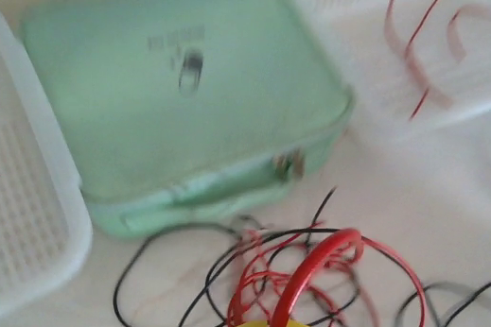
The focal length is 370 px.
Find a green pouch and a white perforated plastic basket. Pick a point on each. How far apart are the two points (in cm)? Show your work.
Green pouch: pixel (197, 97), depth ≈ 31.1 cm
White perforated plastic basket: pixel (26, 227), depth ≈ 33.7 cm
Gap across the image ≈ 19.5 cm
Depth gap = 33.7 - 31.1 = 2.6 cm
Straight-line distance = √(gap across the image² + depth gap²) = √(19.5² + 2.6²) = 19.7 cm
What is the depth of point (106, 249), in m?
0.343
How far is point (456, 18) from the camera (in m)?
0.485
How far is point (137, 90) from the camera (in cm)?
30.7
